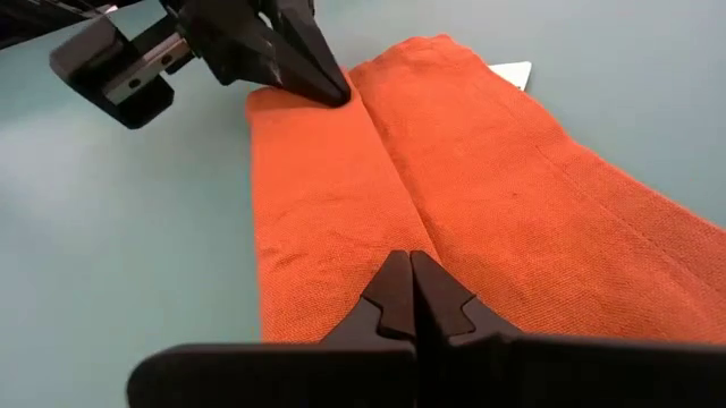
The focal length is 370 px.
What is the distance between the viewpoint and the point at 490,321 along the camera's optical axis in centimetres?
6.4

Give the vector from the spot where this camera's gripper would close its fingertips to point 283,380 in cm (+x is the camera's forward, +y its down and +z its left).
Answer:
(-7.5, -0.2, 1.8)

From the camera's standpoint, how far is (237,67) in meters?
0.207

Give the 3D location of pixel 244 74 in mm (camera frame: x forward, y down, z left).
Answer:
(209, -75, 68)

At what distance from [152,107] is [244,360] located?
0.236 metres

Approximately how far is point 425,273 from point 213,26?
0.177 m

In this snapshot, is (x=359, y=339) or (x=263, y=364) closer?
(x=263, y=364)

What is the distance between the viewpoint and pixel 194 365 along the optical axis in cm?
3.4

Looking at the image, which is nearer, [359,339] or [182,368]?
[182,368]

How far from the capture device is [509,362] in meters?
0.041

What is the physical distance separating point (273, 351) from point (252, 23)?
0.193 metres

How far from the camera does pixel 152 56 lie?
0.671ft

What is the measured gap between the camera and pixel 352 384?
3.4cm

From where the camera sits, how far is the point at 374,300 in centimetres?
7.3

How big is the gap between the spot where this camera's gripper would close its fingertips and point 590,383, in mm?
76

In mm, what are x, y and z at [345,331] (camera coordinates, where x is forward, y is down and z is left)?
(61, 21, 3)

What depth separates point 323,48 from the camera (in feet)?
0.605

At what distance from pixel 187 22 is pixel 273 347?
21.7 centimetres

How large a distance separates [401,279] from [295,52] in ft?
0.474

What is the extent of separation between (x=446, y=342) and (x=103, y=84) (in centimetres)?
22.0

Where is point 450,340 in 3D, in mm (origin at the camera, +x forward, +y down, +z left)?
(60, 22, -14)

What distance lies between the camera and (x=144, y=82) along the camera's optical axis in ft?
0.686
